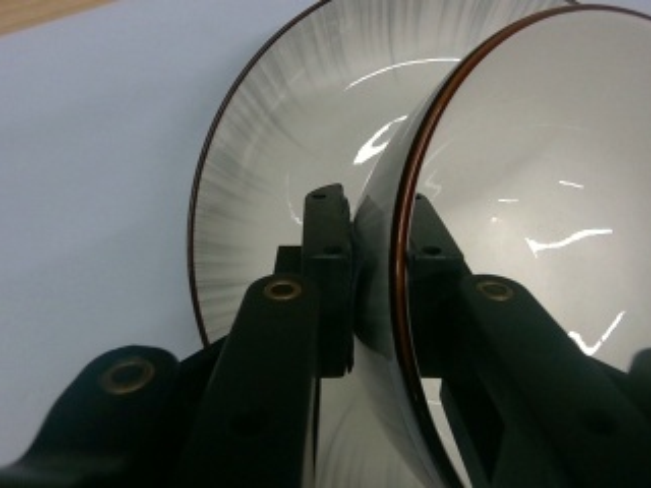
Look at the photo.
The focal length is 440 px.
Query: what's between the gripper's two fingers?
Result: the edge of a bowl
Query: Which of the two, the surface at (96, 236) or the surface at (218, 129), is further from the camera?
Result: the surface at (96, 236)
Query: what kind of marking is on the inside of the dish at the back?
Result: thin grey streaks
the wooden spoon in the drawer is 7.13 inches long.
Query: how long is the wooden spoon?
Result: the wooden spoon is 7.13 inches long.
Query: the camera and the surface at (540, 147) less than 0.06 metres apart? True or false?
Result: false
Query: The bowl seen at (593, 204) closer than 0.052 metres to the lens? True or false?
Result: false
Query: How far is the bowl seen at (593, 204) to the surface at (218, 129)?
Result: around 0.105 metres
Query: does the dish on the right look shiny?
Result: yes, it has bright reflections on it.
